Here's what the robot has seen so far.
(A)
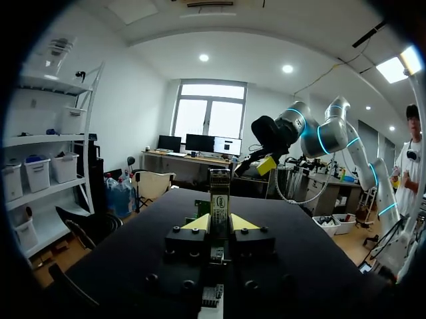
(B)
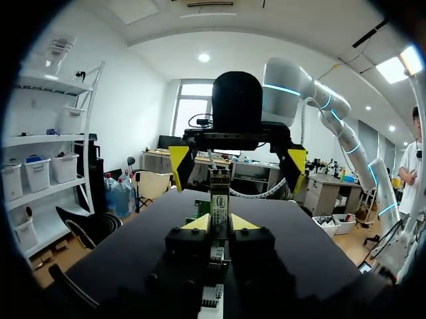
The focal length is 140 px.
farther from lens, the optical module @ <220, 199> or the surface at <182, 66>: The surface at <182, 66>
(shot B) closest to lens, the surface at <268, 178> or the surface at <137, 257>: The surface at <137, 257>
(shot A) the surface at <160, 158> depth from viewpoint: 3.13 m
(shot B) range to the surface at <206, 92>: 3.11 m
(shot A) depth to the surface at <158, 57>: 1.91 m
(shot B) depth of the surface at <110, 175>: 1.52 m
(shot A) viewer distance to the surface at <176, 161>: 3.17 m
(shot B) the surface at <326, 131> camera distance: 2.58 m
